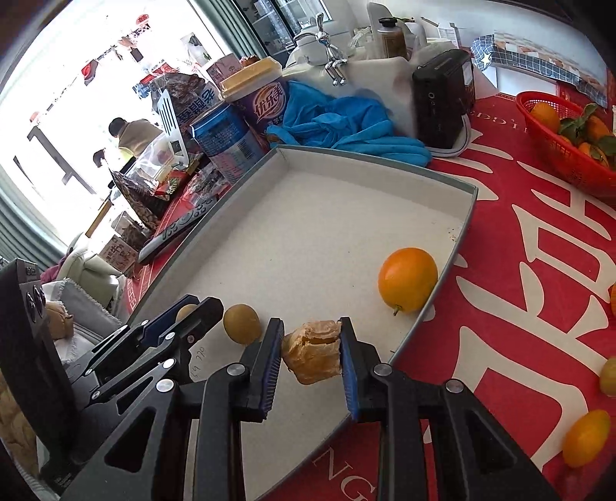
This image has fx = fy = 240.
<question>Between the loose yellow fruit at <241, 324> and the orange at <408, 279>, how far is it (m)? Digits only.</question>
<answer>0.11</answer>
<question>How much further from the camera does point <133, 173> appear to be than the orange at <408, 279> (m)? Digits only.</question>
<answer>0.30</answer>
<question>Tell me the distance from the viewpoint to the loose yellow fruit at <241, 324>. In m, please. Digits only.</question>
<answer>0.15</answer>
